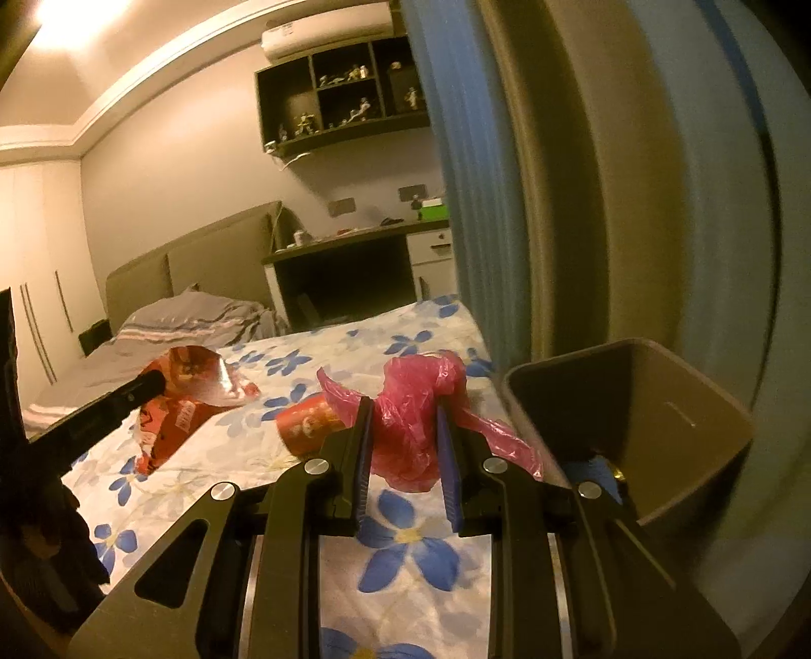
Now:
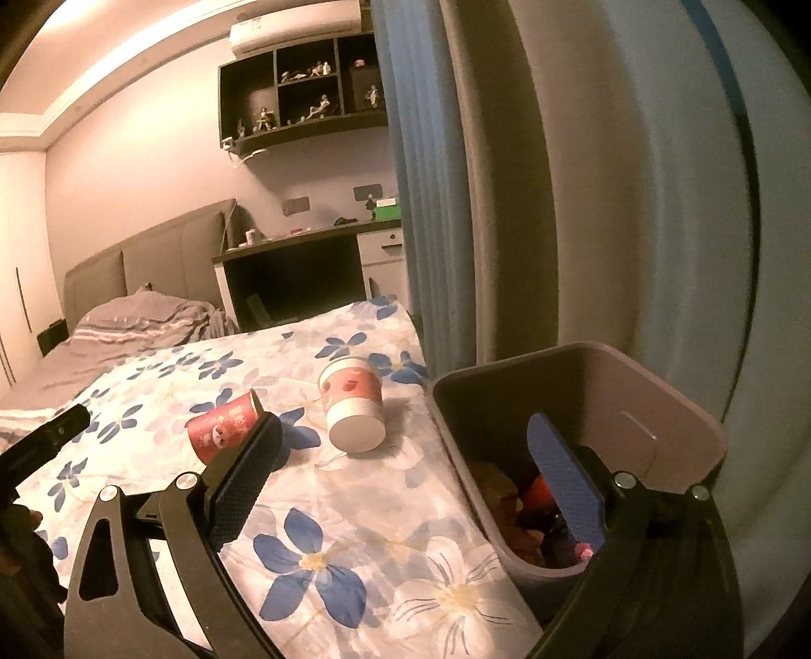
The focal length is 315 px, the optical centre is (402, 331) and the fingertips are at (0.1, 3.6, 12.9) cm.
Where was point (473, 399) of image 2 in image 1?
[538, 390]
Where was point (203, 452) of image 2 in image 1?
[292, 442]
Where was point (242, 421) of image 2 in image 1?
[333, 412]
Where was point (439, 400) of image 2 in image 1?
[511, 391]
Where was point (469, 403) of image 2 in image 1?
[534, 395]
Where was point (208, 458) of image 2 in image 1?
[298, 448]
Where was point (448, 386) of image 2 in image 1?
[515, 379]
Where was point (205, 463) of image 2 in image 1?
[294, 452]
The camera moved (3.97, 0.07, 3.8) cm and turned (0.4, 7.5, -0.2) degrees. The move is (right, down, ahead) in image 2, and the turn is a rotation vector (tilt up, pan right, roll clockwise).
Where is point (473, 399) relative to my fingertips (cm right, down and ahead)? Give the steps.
In image 1: (538, 390)
Lens distortion: too large to triangulate
Depth ≈ 32.1 cm
Right of the camera ≈ 7.5 cm
Down from the camera ≈ 7.2 cm
Offset = (right, down, depth) - fingertips = (7.5, 7.2, 32.1) - (0.1, 3.6, 12.9) = (7.4, 3.6, 19.2) cm
Between the fingers? no
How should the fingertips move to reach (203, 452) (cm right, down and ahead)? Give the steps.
In image 1: (292, 442)
Lens distortion: too large to triangulate
Depth ≈ 24.4 cm
Right of the camera ≈ -19.5 cm
Down from the camera ≈ 11.8 cm
Offset = (right, down, depth) - fingertips = (-19.5, 11.8, 24.4) - (0.1, 3.6, 12.9) = (-19.6, 8.2, 11.5) cm
Between the fingers? no
